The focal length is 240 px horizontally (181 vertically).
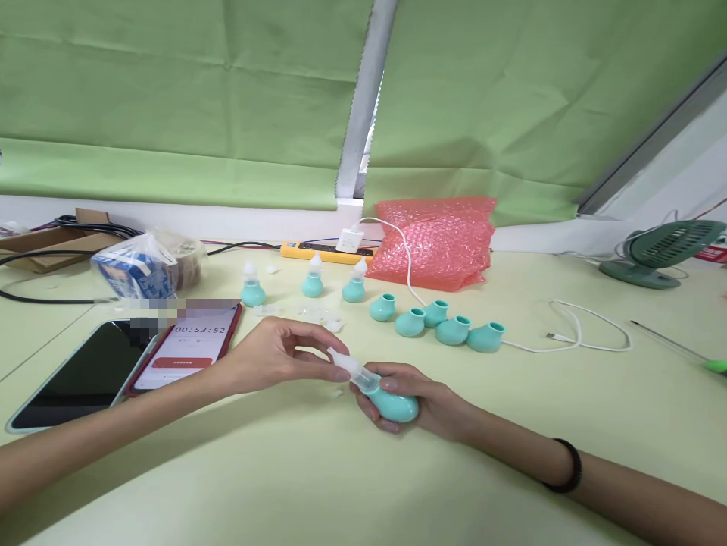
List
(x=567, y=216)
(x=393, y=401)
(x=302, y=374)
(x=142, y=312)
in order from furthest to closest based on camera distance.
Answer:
(x=567, y=216), (x=142, y=312), (x=393, y=401), (x=302, y=374)

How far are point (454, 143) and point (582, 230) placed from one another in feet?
1.813

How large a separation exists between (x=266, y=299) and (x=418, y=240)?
0.313 m

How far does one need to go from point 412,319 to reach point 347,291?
0.377 ft

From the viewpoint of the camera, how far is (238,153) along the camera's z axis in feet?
1.610

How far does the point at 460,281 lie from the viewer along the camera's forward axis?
1.588ft

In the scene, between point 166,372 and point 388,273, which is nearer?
point 166,372

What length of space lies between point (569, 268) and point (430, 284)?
0.484m

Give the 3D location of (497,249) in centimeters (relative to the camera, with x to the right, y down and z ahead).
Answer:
(37.0, -8.9, 77.6)

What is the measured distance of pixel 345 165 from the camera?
555mm

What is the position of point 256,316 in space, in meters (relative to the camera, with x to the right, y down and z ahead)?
(-0.156, 0.085, 0.328)

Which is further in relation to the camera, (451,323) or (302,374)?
(451,323)

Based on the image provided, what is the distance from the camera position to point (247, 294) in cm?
33.1

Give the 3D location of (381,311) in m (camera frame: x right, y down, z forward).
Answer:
(0.025, 0.076, 0.369)

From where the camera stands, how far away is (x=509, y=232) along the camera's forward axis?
0.743m

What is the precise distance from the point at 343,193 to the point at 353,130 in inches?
6.32

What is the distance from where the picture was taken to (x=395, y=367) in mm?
241

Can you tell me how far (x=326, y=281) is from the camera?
0.477 metres

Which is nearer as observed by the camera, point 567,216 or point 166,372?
point 166,372

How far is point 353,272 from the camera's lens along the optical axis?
38.0 cm

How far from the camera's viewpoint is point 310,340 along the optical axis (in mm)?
215

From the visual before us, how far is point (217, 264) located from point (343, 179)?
1.278ft

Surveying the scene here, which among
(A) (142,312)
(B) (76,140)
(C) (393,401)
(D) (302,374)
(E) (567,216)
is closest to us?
(D) (302,374)
